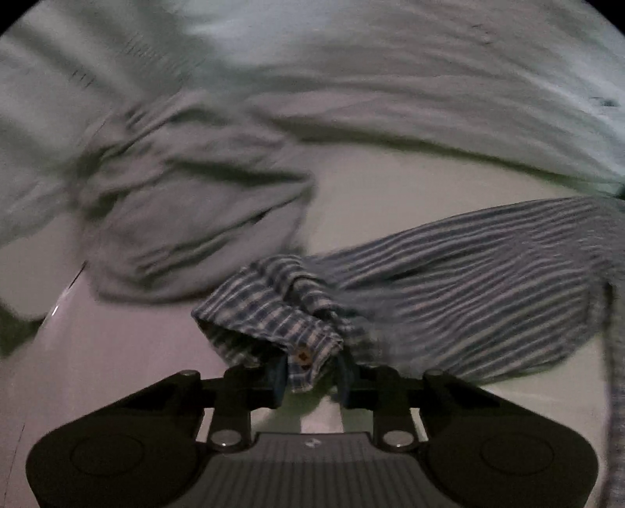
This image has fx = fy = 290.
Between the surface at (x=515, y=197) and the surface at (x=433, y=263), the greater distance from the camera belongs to the surface at (x=515, y=197).
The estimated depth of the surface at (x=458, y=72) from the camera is 262 mm.
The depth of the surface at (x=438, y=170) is 336 mm.
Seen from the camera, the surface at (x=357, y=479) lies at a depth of 46 mm.
